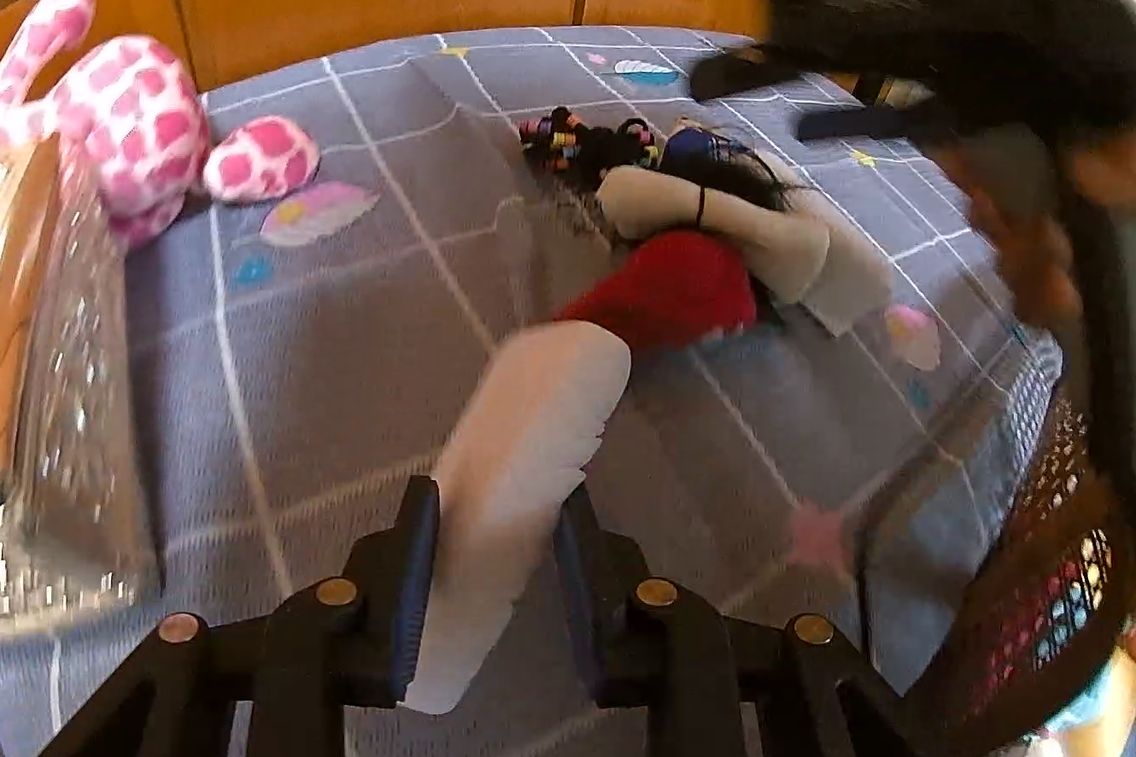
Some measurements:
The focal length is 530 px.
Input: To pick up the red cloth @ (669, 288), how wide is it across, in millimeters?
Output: Maybe 44 mm.
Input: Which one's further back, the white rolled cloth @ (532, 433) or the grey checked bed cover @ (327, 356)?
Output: The grey checked bed cover is more distant.
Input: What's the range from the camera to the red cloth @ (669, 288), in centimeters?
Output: Depth: 20 cm.
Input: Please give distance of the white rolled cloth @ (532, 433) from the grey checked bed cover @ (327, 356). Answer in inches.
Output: I'd say 5 in.
